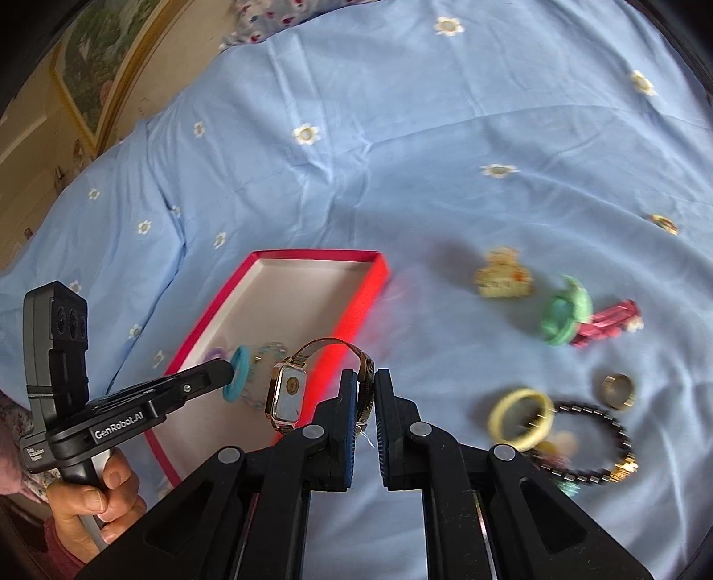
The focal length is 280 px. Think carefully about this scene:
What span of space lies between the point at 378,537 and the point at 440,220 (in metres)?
0.270

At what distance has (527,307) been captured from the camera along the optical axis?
17.1 centimetres

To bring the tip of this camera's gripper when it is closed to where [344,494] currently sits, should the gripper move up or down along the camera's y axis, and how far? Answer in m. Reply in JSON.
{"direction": "down", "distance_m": 0.080}

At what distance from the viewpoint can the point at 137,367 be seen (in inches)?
17.59

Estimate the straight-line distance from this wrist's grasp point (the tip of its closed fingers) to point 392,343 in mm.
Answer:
84

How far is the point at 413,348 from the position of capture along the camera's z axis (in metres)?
0.198

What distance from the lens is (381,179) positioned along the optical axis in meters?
0.378

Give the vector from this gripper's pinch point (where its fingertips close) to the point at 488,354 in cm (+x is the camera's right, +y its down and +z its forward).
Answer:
(8.2, -0.5, 3.7)

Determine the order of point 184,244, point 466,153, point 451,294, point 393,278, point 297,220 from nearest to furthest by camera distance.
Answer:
point 451,294 → point 393,278 → point 466,153 → point 297,220 → point 184,244

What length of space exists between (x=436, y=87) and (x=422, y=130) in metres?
0.082

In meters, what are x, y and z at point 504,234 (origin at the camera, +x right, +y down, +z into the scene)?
(0.121, -0.061, 0.207)

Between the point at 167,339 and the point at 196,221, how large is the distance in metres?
0.369

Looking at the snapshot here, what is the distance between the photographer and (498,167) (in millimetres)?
277

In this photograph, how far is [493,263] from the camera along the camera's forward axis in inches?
7.13

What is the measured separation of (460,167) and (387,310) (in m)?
0.228

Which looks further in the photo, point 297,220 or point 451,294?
point 297,220

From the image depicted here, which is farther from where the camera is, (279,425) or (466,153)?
(466,153)

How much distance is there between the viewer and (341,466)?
7.0cm

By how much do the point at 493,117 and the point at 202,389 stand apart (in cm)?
45.8

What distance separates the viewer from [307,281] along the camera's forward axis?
306mm

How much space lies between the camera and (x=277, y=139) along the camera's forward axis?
425 mm

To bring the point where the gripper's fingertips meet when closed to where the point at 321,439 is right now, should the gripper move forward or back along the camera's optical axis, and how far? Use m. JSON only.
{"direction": "back", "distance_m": 0.053}

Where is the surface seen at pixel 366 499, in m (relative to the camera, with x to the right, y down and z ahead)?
(0.003, 0.115, 0.135)

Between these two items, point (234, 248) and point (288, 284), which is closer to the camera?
point (288, 284)

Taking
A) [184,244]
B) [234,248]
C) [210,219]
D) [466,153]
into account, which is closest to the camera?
[466,153]

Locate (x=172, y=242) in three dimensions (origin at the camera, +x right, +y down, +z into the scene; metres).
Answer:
(-0.565, -0.192, 0.656)

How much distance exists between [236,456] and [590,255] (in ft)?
0.801
